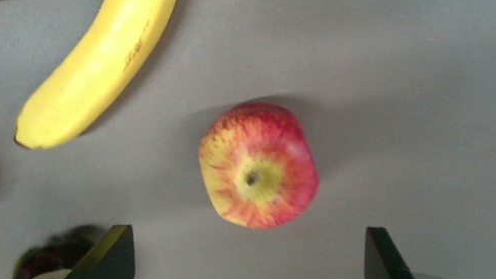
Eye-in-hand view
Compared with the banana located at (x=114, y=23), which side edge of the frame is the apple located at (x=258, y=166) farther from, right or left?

left

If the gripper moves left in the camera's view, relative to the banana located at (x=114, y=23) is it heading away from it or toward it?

toward it

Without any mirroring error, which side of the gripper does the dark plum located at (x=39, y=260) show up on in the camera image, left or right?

left

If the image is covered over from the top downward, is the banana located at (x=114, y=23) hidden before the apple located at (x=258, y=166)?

yes

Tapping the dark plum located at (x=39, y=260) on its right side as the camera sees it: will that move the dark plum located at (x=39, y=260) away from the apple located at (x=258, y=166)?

yes

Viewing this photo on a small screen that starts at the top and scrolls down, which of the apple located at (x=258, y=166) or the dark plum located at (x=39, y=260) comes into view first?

the apple

